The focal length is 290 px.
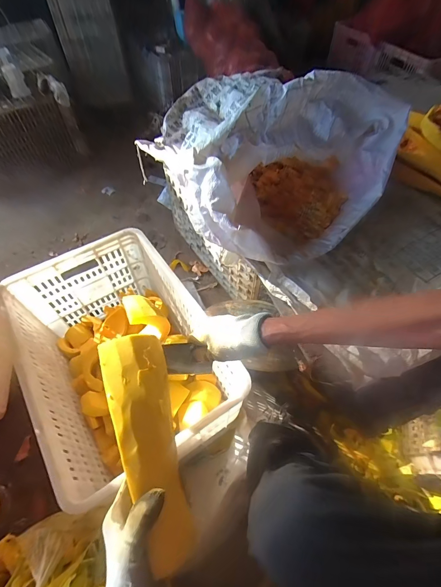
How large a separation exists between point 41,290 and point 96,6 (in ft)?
3.743

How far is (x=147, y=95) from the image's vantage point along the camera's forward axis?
4.420 ft

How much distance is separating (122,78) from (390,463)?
1.704 m

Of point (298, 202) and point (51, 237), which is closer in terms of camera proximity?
point (298, 202)

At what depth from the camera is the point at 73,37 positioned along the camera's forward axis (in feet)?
3.891

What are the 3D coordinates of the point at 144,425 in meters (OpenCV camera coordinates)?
(-0.082, 0.142, 0.311)

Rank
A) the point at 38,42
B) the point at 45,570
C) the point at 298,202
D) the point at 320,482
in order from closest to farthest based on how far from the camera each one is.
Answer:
the point at 320,482 → the point at 45,570 → the point at 298,202 → the point at 38,42

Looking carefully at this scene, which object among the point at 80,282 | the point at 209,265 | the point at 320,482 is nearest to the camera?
the point at 320,482

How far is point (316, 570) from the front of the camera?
0.253 m

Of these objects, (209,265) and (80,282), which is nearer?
(80,282)

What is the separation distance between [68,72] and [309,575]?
1753mm

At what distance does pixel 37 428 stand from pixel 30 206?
36.73 inches

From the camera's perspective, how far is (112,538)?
29.4 centimetres

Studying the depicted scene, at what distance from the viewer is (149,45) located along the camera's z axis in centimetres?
115.6

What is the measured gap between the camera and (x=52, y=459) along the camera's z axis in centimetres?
47.5

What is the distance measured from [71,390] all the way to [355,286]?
2.279 ft

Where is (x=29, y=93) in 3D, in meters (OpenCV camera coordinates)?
(-0.651, -0.682, 0.985)

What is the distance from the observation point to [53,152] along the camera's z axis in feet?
3.528

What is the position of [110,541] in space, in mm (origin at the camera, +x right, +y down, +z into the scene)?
(-112, 251, 293)

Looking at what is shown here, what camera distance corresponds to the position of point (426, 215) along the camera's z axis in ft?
1.992

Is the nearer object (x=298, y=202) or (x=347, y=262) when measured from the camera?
(x=347, y=262)

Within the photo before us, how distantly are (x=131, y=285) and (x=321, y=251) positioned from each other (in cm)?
56.6

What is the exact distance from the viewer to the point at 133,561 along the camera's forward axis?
26.5cm
